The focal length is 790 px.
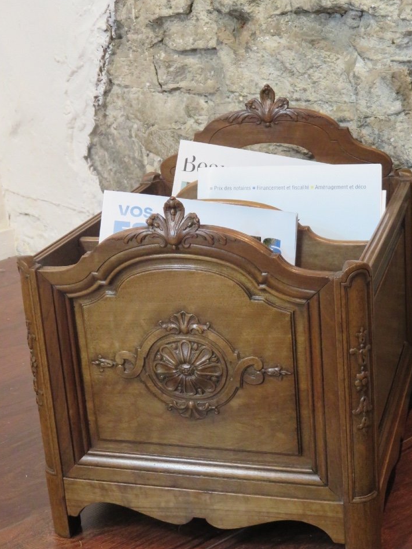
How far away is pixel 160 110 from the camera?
5.82 feet

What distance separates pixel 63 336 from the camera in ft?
3.64

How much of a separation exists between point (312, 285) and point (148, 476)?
1.27 feet

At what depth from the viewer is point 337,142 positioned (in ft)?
4.68

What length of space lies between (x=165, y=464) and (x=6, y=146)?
1.49m

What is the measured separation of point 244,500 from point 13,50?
1542mm

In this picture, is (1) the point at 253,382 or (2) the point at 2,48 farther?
(2) the point at 2,48

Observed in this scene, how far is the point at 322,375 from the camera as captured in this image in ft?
3.39

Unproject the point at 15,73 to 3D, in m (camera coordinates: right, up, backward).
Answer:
(-0.54, 0.57, -2.21)

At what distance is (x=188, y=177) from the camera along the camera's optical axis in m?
1.45

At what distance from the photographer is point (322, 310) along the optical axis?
100cm

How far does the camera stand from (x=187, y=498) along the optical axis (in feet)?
3.75

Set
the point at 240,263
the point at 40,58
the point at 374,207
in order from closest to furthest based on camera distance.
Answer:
the point at 240,263, the point at 374,207, the point at 40,58

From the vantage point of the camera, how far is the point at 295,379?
3.46ft

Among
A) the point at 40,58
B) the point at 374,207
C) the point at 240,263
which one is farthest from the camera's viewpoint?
the point at 40,58

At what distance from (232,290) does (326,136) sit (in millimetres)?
514

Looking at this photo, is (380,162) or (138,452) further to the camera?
(380,162)

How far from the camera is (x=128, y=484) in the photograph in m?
1.17

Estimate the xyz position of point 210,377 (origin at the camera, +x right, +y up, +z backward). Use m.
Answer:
(0.01, -0.14, -1.08)

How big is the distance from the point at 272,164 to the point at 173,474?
595 millimetres

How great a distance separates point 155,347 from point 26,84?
4.37ft

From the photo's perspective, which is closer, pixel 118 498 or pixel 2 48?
pixel 118 498

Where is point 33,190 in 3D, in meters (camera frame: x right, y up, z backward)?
(-0.51, 0.25, -2.32)
